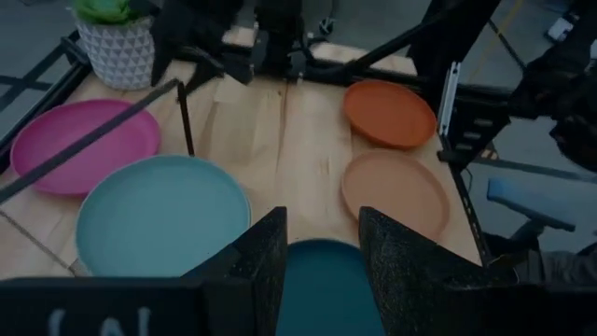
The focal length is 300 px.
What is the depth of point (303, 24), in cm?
61.2
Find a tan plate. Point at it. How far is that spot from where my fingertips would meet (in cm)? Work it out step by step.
Where the fingertips would meet: at (328, 223), depth ~ 11.0 cm
Tan plate: at (388, 183), depth ~ 53.4 cm
Forward = object depth - fingertip depth = 53.4 - 11.0 = 42.4 cm
Right of the fingertips ~ 14.6 cm
Down from the fingertips ~ 0.3 cm
Total distance = sqrt(forward**2 + right**2 + down**2) = sqrt(42.4**2 + 14.6**2 + 0.3**2) = 44.8 cm
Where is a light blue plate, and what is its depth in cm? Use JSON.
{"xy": [164, 213], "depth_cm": 37.7}
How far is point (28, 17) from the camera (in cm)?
225.7
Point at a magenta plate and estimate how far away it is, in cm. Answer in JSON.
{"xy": [129, 144], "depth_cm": 48.9}
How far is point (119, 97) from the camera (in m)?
0.569
